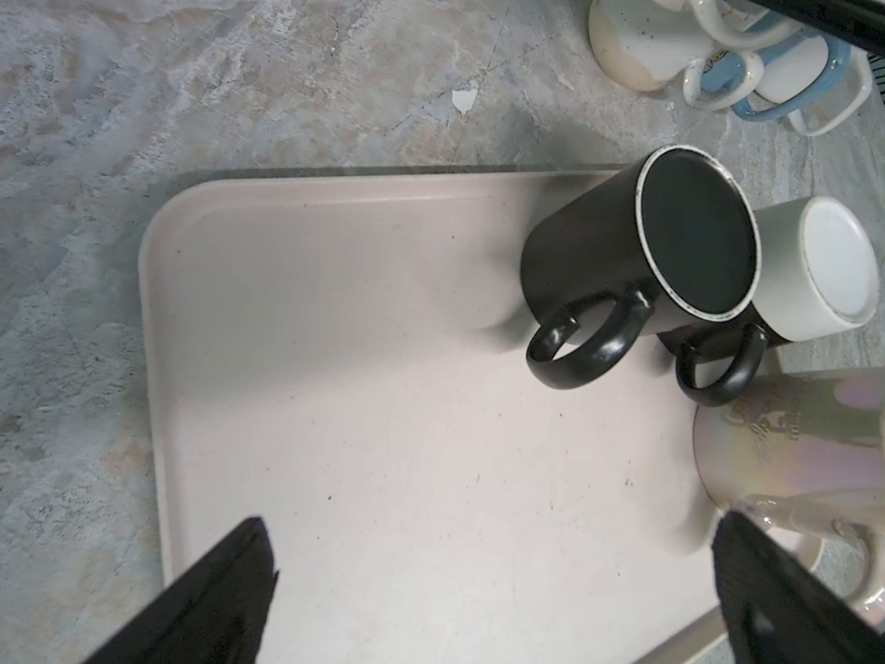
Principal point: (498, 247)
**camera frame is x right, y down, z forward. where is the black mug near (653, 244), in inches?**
[2.7, -0.3, 8.0]

